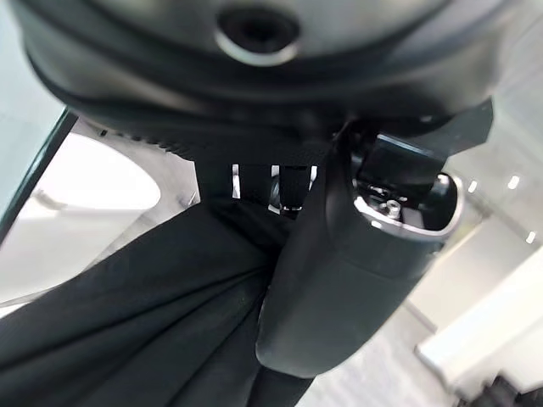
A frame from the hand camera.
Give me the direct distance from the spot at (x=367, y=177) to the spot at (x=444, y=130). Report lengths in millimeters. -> 19 mm.
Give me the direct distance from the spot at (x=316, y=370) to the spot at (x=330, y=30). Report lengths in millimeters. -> 104 mm.
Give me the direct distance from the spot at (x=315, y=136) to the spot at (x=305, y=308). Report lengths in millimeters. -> 52 mm.
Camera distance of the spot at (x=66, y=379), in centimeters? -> 8.5 cm.
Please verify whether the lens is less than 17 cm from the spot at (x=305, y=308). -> Yes.
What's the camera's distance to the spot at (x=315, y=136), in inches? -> 2.7 in.
